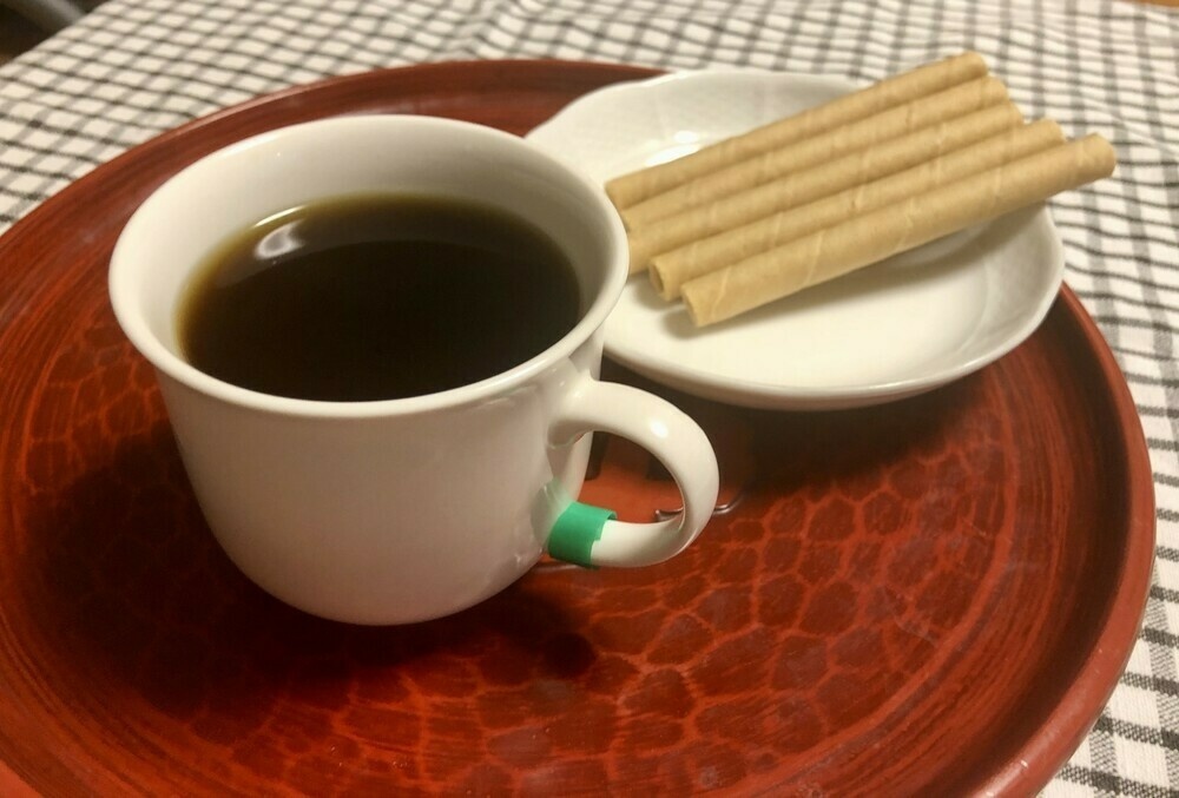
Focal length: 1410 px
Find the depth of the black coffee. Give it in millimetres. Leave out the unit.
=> 267
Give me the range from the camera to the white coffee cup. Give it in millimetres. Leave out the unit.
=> 213
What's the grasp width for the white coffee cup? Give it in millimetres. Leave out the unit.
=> 84
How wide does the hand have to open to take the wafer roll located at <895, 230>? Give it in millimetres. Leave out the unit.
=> 10
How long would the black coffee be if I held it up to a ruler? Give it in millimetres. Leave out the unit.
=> 74
